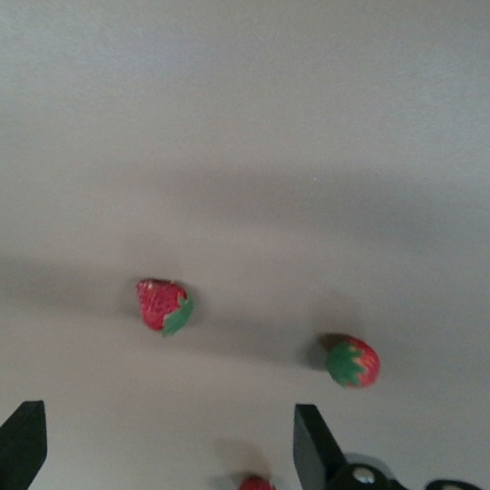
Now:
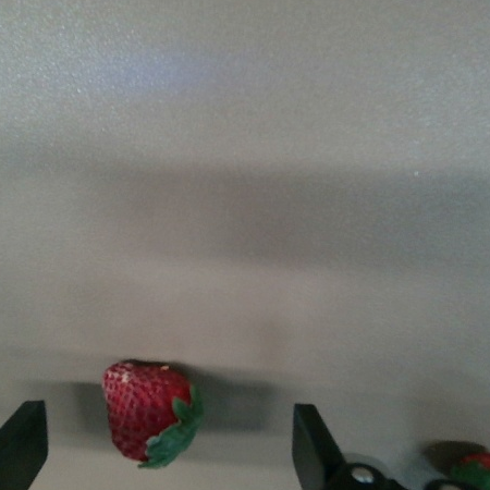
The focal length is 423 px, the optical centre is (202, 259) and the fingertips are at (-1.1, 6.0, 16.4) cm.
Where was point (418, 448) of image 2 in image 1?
[315, 337]
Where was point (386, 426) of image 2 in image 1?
[297, 323]
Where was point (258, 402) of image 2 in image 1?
[225, 307]
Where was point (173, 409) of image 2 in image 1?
[178, 303]
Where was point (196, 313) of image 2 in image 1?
[191, 251]
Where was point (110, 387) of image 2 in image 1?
[141, 290]
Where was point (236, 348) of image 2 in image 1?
[214, 275]
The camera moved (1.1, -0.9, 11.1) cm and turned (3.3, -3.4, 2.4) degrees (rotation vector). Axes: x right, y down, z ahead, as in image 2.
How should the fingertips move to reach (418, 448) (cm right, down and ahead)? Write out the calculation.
In image 1: (315, 337)
Lens distortion: small
Corrected for the turn = (315, 337) rotated by (-3.3, 3.4, -2.4) degrees = (348, 359)
Disparity in y = 359 − 448 = -89 px
Pixels from centre = 359 − 259 = 100 px
Depth = (focal length × move down − pixels from centre × move ahead) / disparity = (423 × (-0.9) − 100 × 11.1) / (-89) = (-380.7 − 1110) / (-89) = -1490.7 / (-89) = 16.7 cm
Right of the camera ≈ 8.7 cm
Down from the camera ≈ 7.5 cm
From the fingertips = (right, down, depth) − fingertips = (8.7, 7.5, 16.7) − (-1.1, 6.0, 16.4) = (9.8, 1.5, 0.3) cm
Would the fingertips close on that exact spot? no
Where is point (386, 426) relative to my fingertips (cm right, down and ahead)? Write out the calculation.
In image 1: (297, 323)
Lens distortion: small
Corrected for the turn = (297, 323) rotated by (-3.3, 3.4, -2.4) degrees = (328, 345)
Disparity in y = 345 − 426 = -81 px
Pixels from centre = 345 − 259 = 86 px
Depth = (focal length × move down − pixels from centre × move ahead) / disparity = (423 × (-0.9) − 86 × 11.1) / (-81) = (-380.7 − 954.6) / (-81) = -1335.3 / (-81) = 16.5 cm
Right of the camera = (x − centre x) × depth / focal length = (386 − 202) × 16.5 / 423 = 7.2 cm
Down from the camera = (y − centre y) × depth / focal length = (426 − 259) × 16.5 / 423 = 6.5 cm
From the fingertips = (right, down, depth) − fingertips = (7.2, 6.5, 16.5) − (-1.1, 6.0, 16.4) = (8.3, 0.5, 0.1) cm
Would the fingertips close on that exact spot? no
